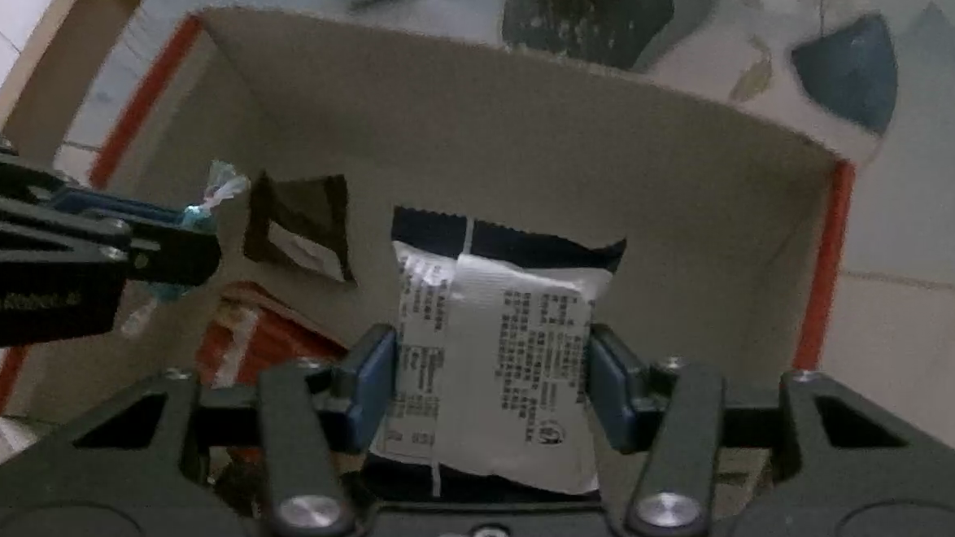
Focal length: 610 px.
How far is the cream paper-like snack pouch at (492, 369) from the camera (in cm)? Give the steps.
True span ≈ 6.1 cm
Edge pixels: (481, 475), (509, 229)
Span in the image = √((509 − 481)² + (475 − 229)²) = 248 px
Distance = focal length × true span / span in the image = 610 × 6.1 / 248 = 15.0 cm
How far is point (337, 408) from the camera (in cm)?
9.7
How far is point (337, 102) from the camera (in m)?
0.280
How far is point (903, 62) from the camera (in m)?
0.302
